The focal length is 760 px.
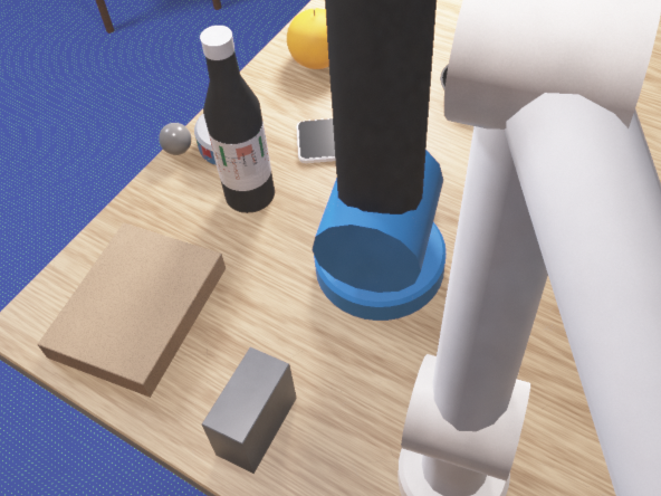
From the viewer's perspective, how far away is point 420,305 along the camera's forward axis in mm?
783

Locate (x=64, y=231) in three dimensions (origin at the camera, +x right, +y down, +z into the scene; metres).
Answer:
(-0.740, -0.045, 2.102)

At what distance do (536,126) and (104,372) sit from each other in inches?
21.68

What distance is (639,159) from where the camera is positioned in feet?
1.040

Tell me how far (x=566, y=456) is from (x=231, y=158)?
0.447m

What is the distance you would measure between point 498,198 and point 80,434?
158.2 centimetres

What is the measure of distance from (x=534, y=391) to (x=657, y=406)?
446 millimetres

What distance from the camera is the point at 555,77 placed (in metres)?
0.316

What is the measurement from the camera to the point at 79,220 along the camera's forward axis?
212.3cm

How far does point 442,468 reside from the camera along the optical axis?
23.55 inches

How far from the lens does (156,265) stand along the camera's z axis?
0.809 metres

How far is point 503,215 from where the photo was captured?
1.268ft

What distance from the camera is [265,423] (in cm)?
67.8

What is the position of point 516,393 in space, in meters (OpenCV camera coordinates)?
(0.134, 0.105, 0.544)

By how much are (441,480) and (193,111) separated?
6.294 feet

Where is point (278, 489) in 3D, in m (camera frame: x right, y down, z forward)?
(-0.047, 0.220, 0.690)

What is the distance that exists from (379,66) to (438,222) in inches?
13.35

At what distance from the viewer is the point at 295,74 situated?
1022 millimetres
